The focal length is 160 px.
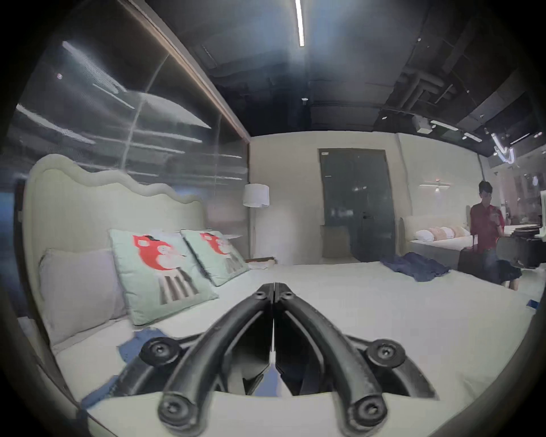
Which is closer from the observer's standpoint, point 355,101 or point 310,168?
point 355,101

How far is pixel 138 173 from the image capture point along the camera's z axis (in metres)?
0.814

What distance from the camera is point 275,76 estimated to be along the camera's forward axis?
2.310m

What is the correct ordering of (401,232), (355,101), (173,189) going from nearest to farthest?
(173,189), (355,101), (401,232)

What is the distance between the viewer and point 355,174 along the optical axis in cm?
275.4

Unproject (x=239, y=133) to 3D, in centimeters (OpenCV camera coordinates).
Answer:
(-63.7, -161.1, 272.6)

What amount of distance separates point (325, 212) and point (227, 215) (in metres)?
1.702

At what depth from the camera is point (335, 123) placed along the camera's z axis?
2.682 metres

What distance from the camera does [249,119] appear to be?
324.5cm

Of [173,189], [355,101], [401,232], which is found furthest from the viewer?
[401,232]

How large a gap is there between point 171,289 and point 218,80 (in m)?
3.529

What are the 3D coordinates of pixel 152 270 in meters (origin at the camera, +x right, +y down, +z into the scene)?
(-0.441, 0.190, 0.466)

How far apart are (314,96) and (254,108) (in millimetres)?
1777

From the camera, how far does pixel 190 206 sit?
1.309 m

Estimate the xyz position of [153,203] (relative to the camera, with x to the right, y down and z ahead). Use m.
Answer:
(-0.804, -0.105, 0.891)

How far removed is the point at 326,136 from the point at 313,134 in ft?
0.870

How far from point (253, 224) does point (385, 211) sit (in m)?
2.546

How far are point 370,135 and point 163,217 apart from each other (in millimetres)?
3731

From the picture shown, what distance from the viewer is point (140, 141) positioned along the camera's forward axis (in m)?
0.798

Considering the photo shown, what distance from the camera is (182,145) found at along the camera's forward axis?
129.4 cm

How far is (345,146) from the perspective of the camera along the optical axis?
2.811 meters

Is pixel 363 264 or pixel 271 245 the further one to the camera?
pixel 271 245
